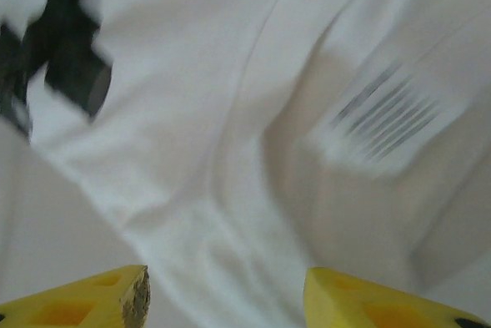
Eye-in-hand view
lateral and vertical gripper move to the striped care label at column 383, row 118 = 2.4 inches right and 1.2 inches up
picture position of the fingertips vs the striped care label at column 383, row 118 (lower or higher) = lower
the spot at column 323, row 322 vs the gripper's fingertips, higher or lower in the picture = lower
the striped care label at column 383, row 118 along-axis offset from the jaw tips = 2.2 inches
